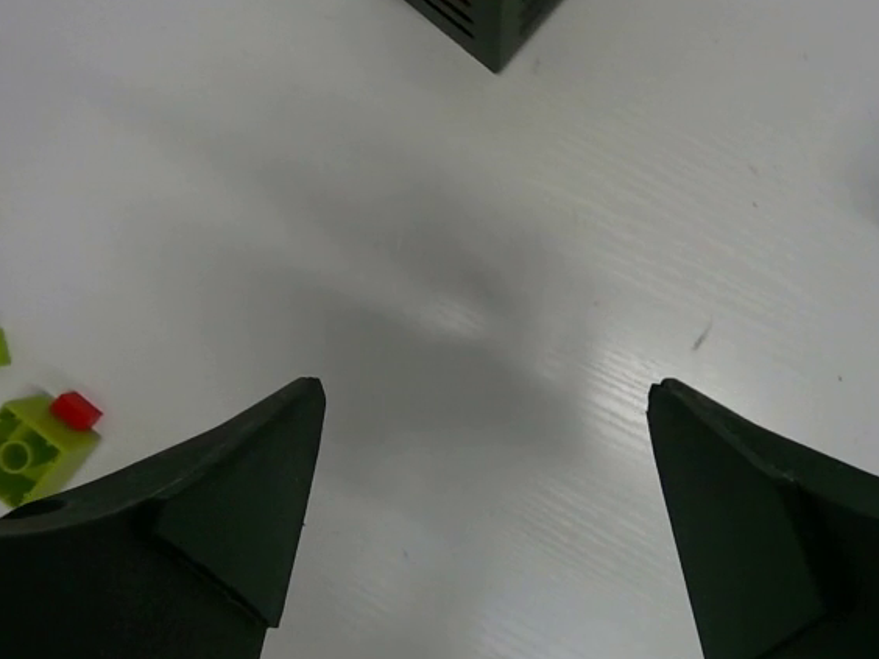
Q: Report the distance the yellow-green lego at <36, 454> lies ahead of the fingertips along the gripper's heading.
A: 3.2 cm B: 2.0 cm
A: A
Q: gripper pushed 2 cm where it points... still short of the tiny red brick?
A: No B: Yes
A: B
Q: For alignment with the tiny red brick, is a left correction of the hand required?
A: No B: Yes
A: B
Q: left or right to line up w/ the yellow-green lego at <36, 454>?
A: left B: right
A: A
